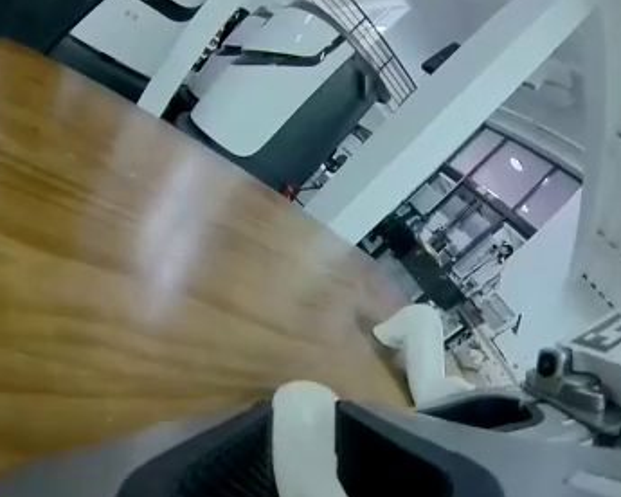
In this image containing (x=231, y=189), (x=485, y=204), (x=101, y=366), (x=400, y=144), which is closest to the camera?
(x=101, y=366)

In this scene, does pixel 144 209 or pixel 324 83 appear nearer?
pixel 144 209

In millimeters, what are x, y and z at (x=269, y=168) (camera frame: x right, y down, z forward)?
(-207, -408, 1351)

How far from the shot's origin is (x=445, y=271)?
131.8 cm

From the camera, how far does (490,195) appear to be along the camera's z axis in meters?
5.179

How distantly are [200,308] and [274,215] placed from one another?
0.869ft

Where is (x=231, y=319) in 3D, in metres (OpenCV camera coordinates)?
(-0.057, 0.051, 0.186)

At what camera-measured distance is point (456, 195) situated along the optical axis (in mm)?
5703

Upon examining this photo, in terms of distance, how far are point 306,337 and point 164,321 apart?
0.430 feet

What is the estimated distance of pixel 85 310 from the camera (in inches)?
4.36

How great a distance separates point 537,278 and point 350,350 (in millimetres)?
5077

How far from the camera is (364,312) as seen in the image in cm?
39.3

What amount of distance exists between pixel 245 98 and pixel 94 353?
51.04 inches

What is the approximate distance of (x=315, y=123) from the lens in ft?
4.246

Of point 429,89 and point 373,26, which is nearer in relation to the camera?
point 429,89

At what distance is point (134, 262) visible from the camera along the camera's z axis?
0.519 feet

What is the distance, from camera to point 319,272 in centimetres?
37.9

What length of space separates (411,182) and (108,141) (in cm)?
111.5

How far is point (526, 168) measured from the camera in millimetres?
4856

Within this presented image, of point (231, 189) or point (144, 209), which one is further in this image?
point (231, 189)

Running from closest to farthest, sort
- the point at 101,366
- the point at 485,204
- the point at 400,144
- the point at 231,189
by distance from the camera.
1. the point at 101,366
2. the point at 231,189
3. the point at 400,144
4. the point at 485,204

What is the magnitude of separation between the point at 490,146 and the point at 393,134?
6050mm

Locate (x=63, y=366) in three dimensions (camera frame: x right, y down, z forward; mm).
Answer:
(-106, 49, 85)
